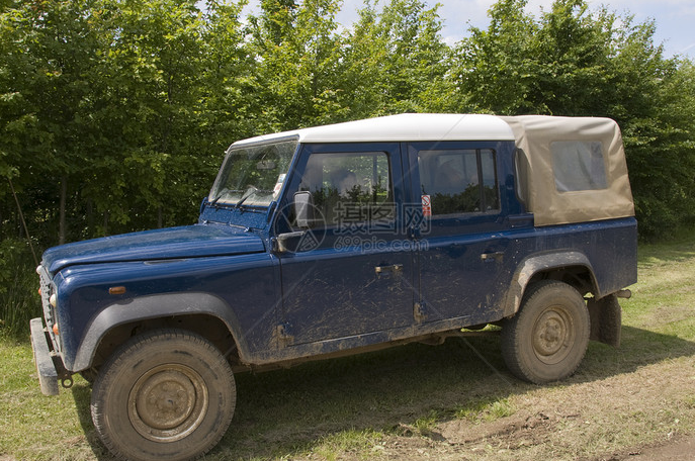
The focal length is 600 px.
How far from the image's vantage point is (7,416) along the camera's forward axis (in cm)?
476

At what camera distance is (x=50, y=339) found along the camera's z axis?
4.56 m

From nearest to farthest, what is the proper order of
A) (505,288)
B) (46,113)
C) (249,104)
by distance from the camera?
(505,288) → (46,113) → (249,104)

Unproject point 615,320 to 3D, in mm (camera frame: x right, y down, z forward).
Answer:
(2605, 879, 5847)

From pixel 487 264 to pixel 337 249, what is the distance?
1.36 meters

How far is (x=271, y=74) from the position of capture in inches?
382

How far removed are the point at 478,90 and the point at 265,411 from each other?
975 centimetres

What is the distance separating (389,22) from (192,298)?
2422 cm

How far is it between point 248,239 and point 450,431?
2042 mm

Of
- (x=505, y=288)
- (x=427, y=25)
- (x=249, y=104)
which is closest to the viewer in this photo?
(x=505, y=288)

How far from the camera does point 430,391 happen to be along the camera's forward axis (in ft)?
17.2

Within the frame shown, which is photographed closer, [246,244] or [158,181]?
[246,244]

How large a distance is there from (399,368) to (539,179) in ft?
7.26

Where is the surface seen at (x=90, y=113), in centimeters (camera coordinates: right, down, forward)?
(-305, -139, 720)

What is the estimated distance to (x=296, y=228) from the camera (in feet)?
14.0

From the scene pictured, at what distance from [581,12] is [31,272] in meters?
12.0

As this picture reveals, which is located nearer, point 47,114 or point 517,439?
point 517,439

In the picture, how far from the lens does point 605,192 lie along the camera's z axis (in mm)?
5703

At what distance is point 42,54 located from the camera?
692cm

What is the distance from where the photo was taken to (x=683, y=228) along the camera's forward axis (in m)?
16.9

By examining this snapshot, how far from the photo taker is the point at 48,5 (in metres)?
6.85

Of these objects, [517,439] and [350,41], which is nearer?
[517,439]

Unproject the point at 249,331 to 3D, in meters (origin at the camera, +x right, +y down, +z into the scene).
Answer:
(-0.67, 0.68, 4.11)
